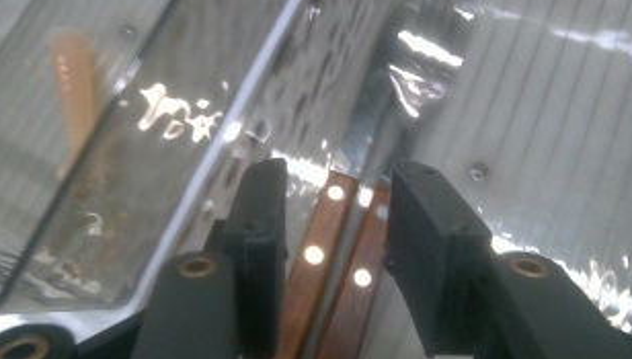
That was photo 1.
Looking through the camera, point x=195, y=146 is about 20.1 cm away.
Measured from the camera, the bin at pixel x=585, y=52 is 20.8 cm away.
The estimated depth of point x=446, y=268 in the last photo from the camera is 7.5 cm.
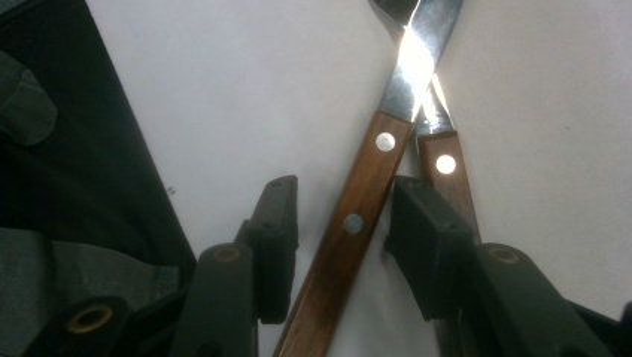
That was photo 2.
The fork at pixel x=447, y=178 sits 10.6 cm from the camera.
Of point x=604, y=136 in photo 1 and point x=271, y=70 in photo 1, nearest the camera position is point x=271, y=70 in photo 1.
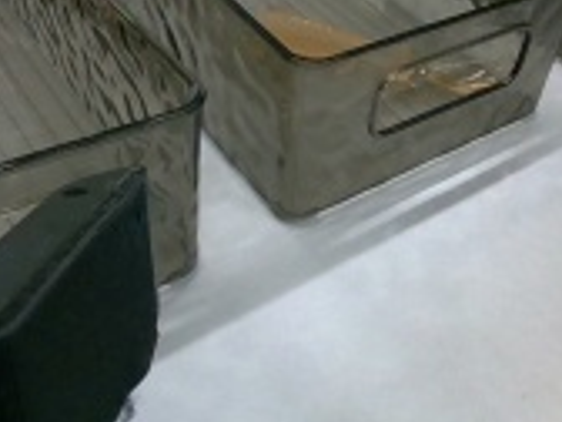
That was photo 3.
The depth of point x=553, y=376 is 24.1 cm.
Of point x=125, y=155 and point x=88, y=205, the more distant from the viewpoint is point x=125, y=155.
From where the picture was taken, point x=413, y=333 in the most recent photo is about 25.3 cm away.
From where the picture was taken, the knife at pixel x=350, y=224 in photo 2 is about 10.6 cm away.
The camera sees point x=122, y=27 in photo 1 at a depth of 24.0 cm.
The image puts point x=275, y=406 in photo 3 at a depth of 23.3 cm.
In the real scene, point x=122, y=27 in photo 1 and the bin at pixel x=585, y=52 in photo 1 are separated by 23.6 cm, point to point.
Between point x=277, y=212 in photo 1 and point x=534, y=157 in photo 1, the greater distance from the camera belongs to point x=534, y=157 in photo 1.
